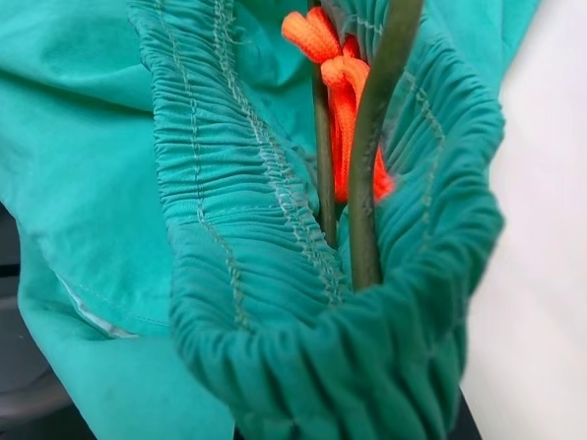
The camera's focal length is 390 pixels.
Are the camera and the surface at (470, 385) more than 300 millimetres apart? Answer yes or no.
Answer:
No
Compute the depth of the surface at (561, 217) in camera coordinates. (Unit: millimetres)
Answer:
177 millimetres
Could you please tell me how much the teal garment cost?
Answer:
I'm sorry, but the photo doesn't show how much the teal garment cost.
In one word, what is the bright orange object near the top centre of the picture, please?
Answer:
Cord
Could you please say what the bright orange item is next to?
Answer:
It is next to the olive-grey rods, against the gathered teal fabric.
Give me the depth of the surface at (168, 425). (Unit: millimetres)
Answer:
110 millimetres
distance camera the point at pixel (337, 54)
(Unit: millimetres)
Answer:
101 millimetres
